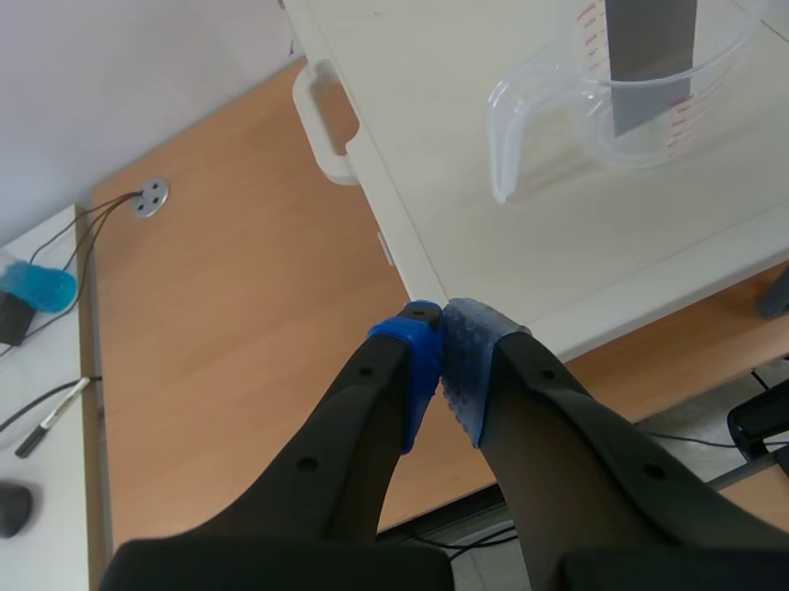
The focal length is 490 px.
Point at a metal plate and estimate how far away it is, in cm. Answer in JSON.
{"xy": [154, 190], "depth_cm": 77.4}
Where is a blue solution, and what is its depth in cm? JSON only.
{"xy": [47, 289], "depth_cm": 71.1}
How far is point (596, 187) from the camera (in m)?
0.299
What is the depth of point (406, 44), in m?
0.395
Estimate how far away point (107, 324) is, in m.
0.702
